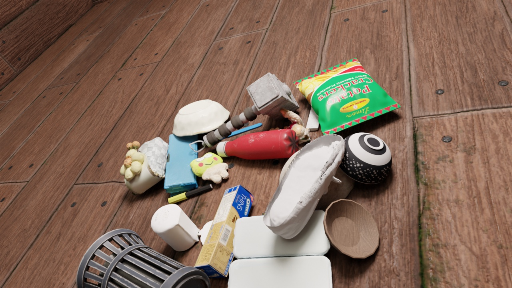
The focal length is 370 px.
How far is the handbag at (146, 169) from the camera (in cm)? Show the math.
Edges: (138, 141), (138, 194)
Physical size across the line of sight: about 15.4 cm
Size in pixels = 194 - 141 = 53 px
Depth = focal length * physical size / size in pixels = 370 * 15.4 / 53 = 107.5 cm
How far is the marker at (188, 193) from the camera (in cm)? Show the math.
Edges: (167, 202), (212, 186)
Physical size across the line of sight: about 12.7 cm
Size in pixels = sqrt((212 - 167)^2 + (202 - 186)^2) = 48 px
Depth = focal length * physical size / size in pixels = 370 * 12.7 / 48 = 97.9 cm
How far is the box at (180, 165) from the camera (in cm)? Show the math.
Edges: (172, 134), (172, 195)
Physical size across the line of sight: about 18.2 cm
Size in pixels = 195 - 134 = 61 px
Depth = focal length * physical size / size in pixels = 370 * 18.2 / 61 = 110.4 cm
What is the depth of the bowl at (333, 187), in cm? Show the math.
Edges: (289, 158), (344, 198)
Physical size across the line of sight: about 15.6 cm
Size in pixels = sqrt((344 - 289)^2 + (198 - 158)^2) = 68 px
Depth = focal length * physical size / size in pixels = 370 * 15.6 / 68 = 84.9 cm
